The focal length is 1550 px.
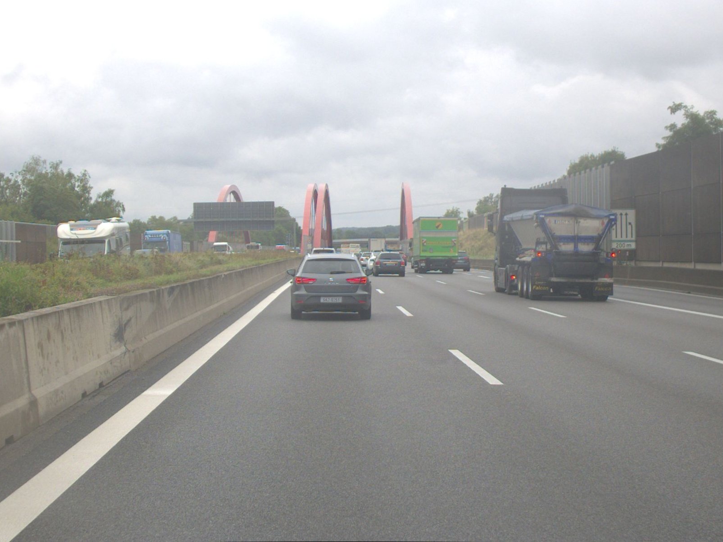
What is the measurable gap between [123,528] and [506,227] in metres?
50.5

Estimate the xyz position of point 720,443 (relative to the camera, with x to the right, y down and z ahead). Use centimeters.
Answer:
(285, 136, 1234)

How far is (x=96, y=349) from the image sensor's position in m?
15.7

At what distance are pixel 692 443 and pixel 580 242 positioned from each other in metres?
33.8

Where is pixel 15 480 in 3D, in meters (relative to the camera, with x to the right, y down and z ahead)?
(-2.27, 1.36, 10.11)

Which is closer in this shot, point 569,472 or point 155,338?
point 569,472

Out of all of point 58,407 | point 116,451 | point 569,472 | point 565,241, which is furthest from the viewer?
point 565,241

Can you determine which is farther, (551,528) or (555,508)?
(555,508)

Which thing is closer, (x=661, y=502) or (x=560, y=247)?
(x=661, y=502)

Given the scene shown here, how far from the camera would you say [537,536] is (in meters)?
8.41

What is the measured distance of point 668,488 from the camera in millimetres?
9992

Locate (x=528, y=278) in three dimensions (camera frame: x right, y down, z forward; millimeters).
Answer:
(5664, 245, 52722)

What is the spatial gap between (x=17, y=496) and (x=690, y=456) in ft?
16.5

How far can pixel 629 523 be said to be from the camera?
869cm

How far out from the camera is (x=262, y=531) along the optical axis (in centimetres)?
840

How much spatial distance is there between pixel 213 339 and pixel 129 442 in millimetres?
13429

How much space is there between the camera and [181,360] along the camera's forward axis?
20.6 metres

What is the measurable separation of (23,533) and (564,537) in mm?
2890

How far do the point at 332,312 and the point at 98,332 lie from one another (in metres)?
15.3

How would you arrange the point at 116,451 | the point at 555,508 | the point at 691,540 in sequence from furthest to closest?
1. the point at 116,451
2. the point at 555,508
3. the point at 691,540

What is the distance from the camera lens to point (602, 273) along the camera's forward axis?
150 ft

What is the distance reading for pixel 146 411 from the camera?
1424 cm

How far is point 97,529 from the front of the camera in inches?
331
